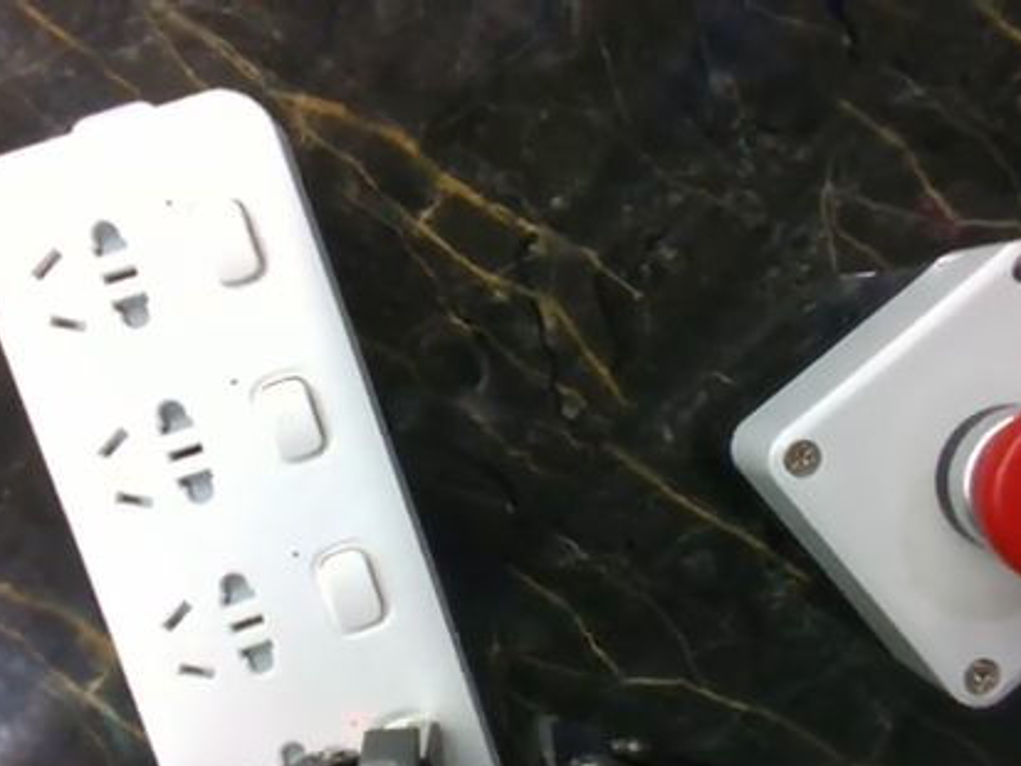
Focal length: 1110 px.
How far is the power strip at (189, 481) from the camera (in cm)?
21.9
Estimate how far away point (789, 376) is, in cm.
28.9
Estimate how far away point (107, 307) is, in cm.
21.6
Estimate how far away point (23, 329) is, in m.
0.216
